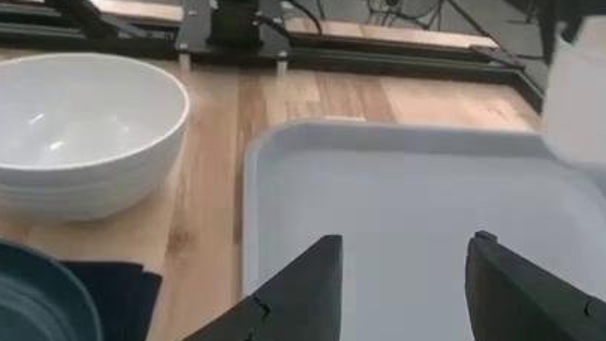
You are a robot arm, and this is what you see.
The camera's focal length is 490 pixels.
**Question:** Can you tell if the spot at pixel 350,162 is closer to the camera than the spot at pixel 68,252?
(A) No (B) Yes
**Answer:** (A) No

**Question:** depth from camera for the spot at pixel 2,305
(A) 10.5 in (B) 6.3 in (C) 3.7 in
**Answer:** (A) 10.5 in

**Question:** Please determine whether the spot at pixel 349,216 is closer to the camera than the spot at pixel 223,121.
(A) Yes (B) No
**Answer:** (A) Yes

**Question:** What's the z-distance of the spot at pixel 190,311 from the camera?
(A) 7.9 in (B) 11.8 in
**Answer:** (B) 11.8 in

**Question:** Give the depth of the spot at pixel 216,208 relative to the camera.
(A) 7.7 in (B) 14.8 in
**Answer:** (B) 14.8 in

